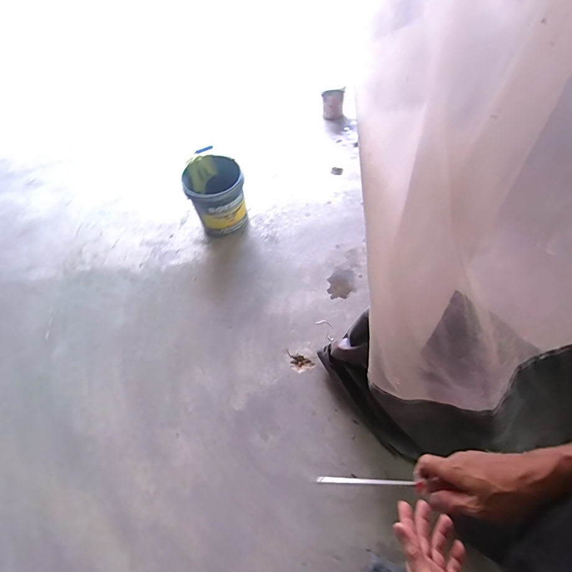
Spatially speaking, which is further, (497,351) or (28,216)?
(28,216)

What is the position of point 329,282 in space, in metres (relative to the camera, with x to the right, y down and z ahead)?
(0.214, -0.017, 1.743)

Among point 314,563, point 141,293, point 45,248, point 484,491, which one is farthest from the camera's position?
point 45,248

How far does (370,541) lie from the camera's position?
1.169 metres

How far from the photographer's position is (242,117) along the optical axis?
2.126m

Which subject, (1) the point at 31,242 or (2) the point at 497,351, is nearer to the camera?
(2) the point at 497,351

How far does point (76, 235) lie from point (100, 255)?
0.299 metres

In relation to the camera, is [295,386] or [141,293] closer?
[295,386]

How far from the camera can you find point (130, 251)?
195.5 cm

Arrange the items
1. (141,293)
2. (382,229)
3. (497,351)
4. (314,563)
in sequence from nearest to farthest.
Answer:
(382,229), (497,351), (314,563), (141,293)

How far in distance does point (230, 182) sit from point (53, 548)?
65.33 inches

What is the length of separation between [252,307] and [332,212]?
821 mm

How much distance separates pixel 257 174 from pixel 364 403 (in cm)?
160.7

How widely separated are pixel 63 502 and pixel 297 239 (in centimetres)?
147.6

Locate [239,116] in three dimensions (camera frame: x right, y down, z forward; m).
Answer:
(-0.280, -1.023, 2.125)

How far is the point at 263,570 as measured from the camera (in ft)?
3.734

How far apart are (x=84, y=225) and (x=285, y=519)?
77.64 inches

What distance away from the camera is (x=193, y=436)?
1362 mm

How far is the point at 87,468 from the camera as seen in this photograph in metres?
1.317

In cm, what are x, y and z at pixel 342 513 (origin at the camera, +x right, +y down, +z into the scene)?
(19.7, 78.6, 121.7)

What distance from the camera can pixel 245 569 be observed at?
1.142 meters

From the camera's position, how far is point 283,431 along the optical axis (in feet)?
4.435

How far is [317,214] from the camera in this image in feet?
6.549
